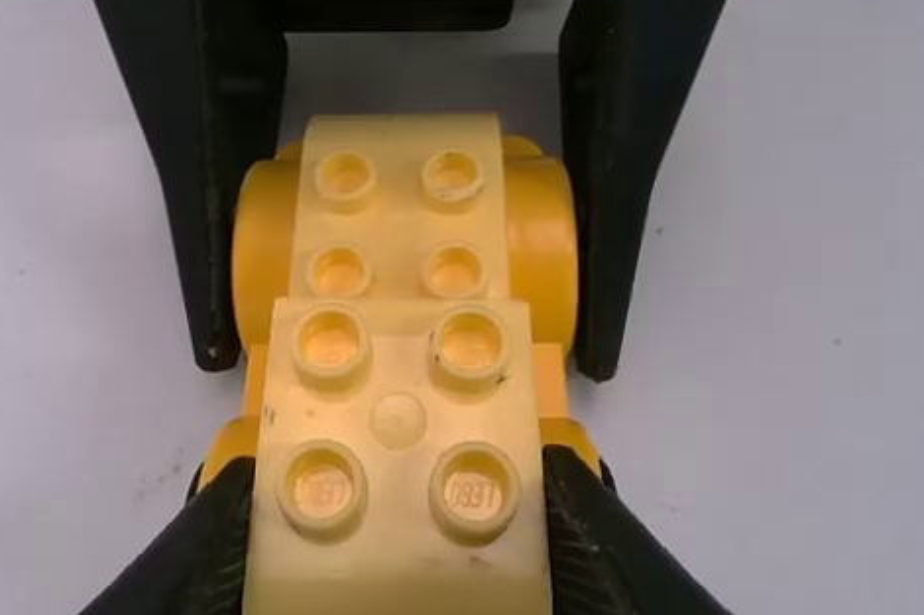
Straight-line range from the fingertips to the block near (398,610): 0.017 m.
